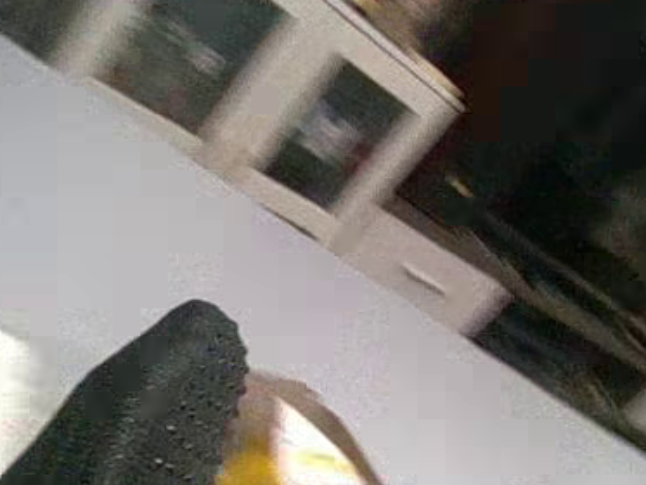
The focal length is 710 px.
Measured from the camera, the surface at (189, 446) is 0.083 meters away.
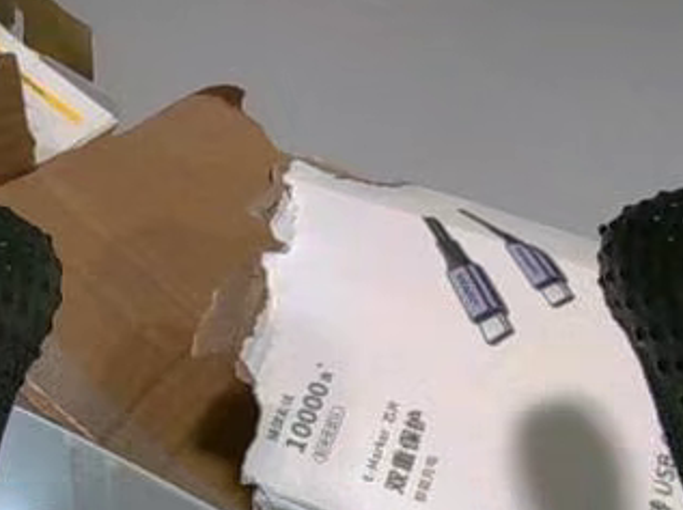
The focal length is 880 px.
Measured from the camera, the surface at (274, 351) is 0.145 meters away.
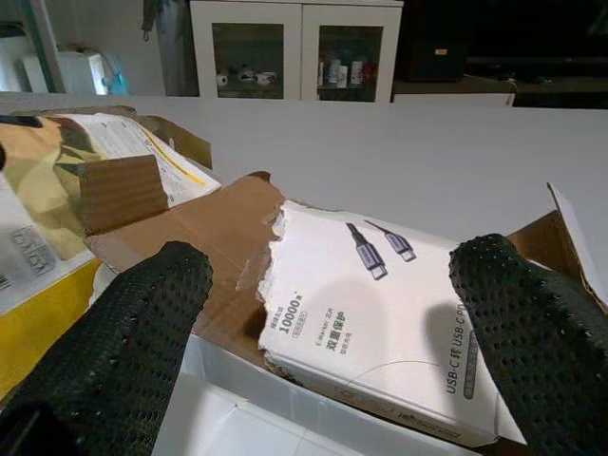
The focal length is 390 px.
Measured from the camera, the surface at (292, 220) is 0.156 meters away.
